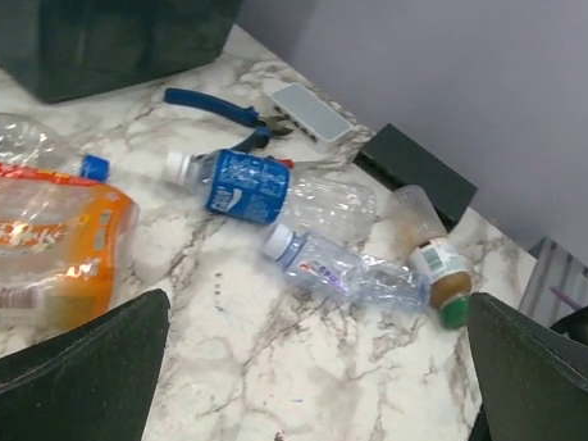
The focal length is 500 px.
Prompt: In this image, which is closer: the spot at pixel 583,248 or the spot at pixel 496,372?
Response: The spot at pixel 496,372.

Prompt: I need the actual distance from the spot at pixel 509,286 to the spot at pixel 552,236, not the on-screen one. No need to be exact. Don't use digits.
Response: One hundred forty-seven millimetres.

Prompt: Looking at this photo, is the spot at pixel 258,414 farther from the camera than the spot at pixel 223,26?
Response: No.

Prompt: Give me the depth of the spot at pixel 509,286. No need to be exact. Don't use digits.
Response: Six hundred thirteen millimetres.

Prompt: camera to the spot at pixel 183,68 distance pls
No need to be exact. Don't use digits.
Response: Six hundred forty-two millimetres.

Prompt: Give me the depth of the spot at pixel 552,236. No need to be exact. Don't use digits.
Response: Six hundred ninety-eight millimetres.

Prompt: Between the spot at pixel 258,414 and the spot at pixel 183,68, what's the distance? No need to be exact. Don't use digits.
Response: Four hundred thirty-five millimetres.

